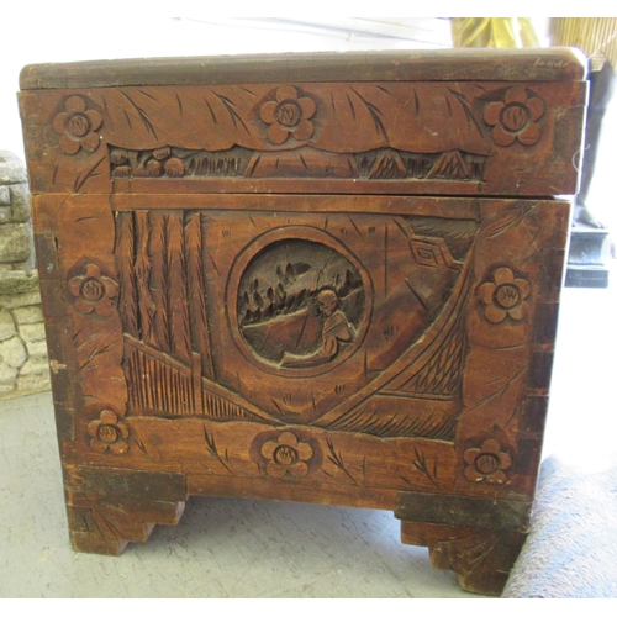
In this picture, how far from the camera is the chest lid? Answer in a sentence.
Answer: That's 802 mm.
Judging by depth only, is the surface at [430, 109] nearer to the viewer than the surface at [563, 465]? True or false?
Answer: True.
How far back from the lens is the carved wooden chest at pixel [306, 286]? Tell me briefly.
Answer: Roughly 843 mm.
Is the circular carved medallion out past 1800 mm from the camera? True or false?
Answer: False.
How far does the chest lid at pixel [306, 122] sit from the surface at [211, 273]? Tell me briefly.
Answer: 166 mm
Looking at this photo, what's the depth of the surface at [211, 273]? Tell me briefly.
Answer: Roughly 847 mm.
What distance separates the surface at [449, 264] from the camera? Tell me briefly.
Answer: Close to 817 mm.
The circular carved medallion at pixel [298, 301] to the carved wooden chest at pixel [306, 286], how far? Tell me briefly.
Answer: Just about 17 mm.
